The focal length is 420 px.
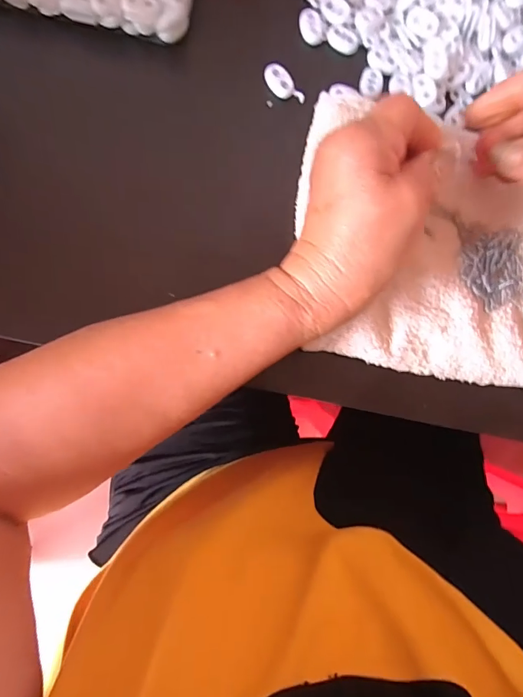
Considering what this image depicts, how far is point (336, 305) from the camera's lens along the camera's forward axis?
0.703ft

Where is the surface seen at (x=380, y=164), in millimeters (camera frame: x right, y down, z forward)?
(55, -85, 195)

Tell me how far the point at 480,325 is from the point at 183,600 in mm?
232

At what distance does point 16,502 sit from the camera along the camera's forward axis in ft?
0.696

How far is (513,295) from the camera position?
0.285 meters

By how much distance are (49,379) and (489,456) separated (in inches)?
45.28

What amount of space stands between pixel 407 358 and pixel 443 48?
0.722 ft

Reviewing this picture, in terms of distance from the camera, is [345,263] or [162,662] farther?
[345,263]

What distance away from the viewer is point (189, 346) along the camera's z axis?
21.1 centimetres

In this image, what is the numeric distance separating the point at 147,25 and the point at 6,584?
12.92 inches

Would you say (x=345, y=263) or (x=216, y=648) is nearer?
(x=216, y=648)

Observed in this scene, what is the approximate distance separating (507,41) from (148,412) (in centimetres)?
36.0

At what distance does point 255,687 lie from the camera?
0.162 m

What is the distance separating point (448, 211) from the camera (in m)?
0.282

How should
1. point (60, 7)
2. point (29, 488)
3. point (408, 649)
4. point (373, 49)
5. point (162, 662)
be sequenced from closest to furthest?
point (162, 662)
point (408, 649)
point (29, 488)
point (60, 7)
point (373, 49)

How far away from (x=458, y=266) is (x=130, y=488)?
1.165 ft

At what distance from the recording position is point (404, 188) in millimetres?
197

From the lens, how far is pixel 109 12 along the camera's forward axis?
0.860 feet

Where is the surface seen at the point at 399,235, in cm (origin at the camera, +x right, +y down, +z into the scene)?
(6.6, -5.4, 20.3)

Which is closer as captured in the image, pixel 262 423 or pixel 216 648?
pixel 216 648

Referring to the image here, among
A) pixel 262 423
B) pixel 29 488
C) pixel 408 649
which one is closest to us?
pixel 408 649

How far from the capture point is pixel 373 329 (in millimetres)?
260

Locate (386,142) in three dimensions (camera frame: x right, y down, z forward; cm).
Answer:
(6.0, -9.8, 20.0)
